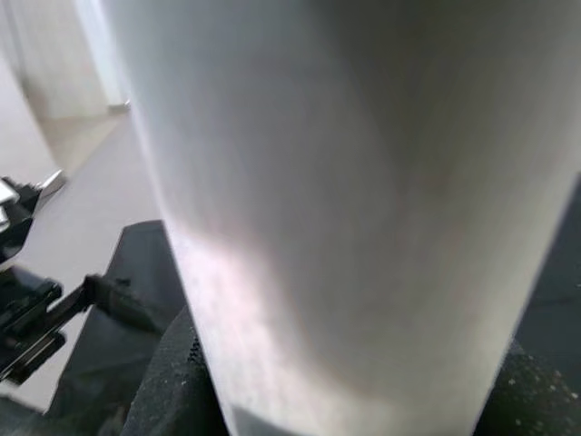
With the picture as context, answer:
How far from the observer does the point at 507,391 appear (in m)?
0.06

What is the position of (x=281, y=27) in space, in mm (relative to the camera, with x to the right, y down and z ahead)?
(-1, -20, 40)

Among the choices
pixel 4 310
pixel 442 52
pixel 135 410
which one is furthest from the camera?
pixel 4 310

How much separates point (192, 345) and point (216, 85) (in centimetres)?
4.9

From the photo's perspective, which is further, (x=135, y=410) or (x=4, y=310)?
(x=4, y=310)

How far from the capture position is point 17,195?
20.2 cm

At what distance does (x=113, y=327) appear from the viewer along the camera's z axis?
0.835 ft

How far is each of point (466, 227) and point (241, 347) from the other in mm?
40

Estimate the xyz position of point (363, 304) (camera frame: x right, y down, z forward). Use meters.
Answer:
(0.011, 0.013, 0.053)

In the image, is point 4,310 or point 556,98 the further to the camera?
point 4,310

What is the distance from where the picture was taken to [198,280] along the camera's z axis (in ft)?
0.20

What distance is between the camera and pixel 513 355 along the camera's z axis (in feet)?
0.22

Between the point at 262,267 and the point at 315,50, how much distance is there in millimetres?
30

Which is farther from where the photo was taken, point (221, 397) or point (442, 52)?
point (221, 397)

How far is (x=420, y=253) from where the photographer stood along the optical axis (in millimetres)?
49

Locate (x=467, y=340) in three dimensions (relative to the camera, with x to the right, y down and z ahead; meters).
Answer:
(0.027, 0.020, 0.057)

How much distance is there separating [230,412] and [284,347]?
2.1cm

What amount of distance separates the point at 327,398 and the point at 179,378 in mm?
26

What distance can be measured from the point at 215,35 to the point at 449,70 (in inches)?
1.05

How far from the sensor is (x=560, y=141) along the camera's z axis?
4.6cm

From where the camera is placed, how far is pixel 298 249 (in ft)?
0.17

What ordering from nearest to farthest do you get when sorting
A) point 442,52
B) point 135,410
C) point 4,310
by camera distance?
point 442,52
point 135,410
point 4,310

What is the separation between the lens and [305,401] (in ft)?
0.21
